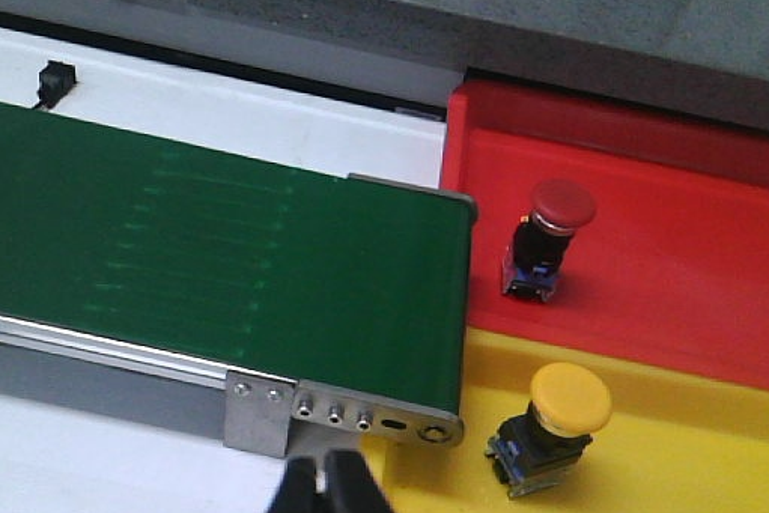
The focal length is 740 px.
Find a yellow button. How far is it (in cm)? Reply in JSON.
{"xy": [571, 396], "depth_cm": 34.5}
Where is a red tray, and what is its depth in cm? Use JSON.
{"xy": [683, 279], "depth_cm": 51.1}
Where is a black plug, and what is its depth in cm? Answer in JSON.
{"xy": [56, 78], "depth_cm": 55.8}
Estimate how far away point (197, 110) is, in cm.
57.3
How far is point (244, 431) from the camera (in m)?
0.38
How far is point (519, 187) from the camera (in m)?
0.55
